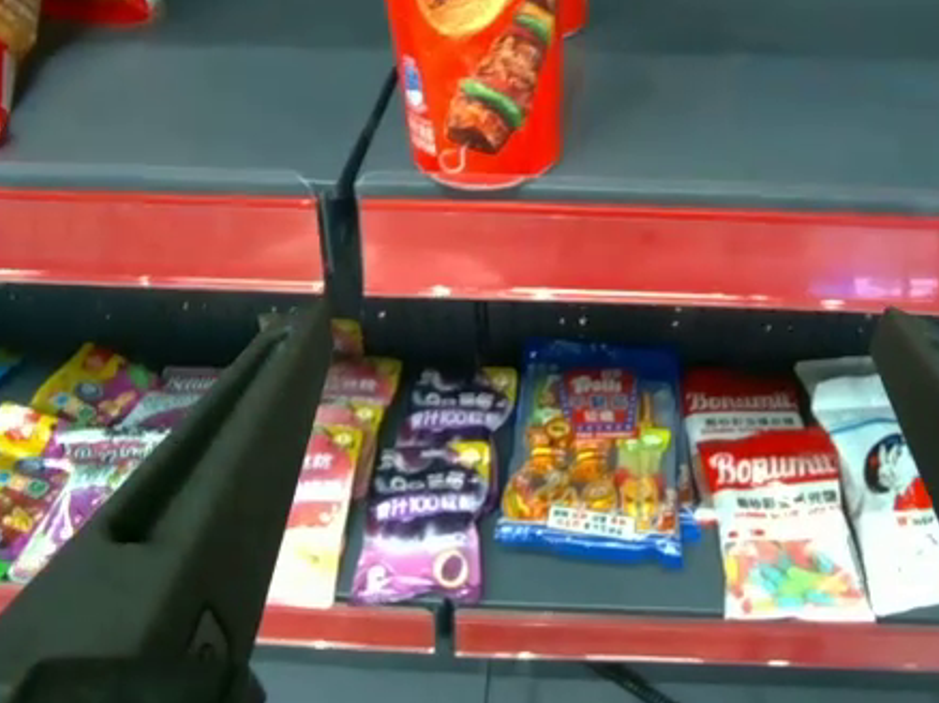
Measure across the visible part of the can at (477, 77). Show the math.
Physical span ≈ 6.2 cm
Endpoints: (399, 77), (560, 77)
Span in the image = 560 - 399 = 161 px
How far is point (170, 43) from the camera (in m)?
0.39
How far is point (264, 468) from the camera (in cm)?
10.2
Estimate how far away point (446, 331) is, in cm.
74.0
